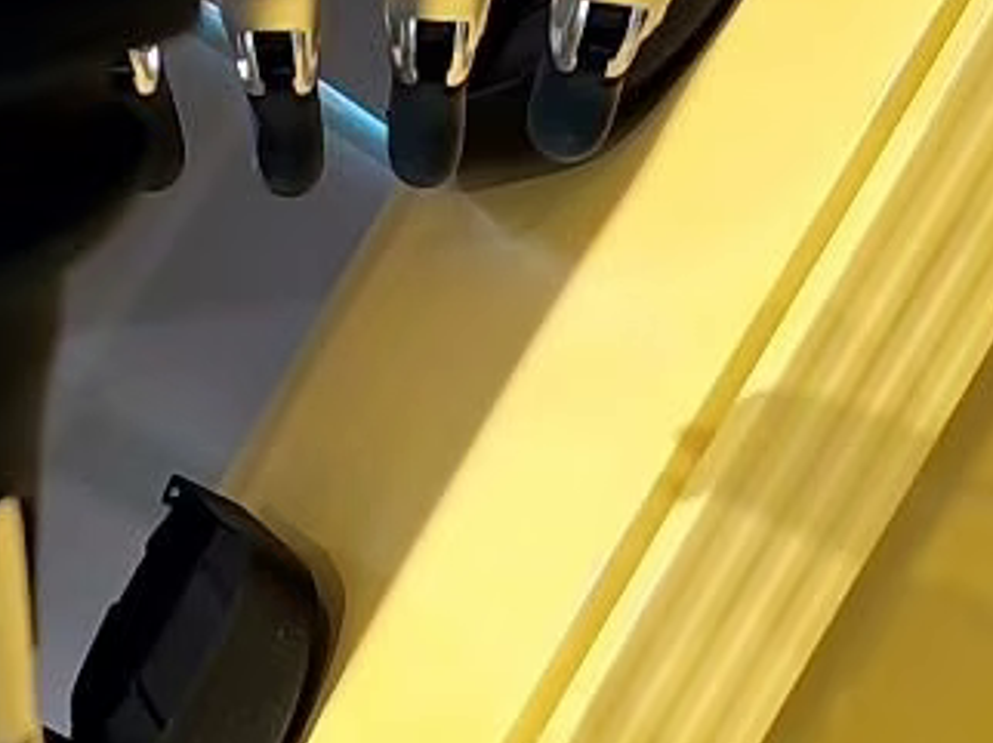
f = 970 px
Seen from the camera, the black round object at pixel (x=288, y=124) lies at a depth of 18 cm.
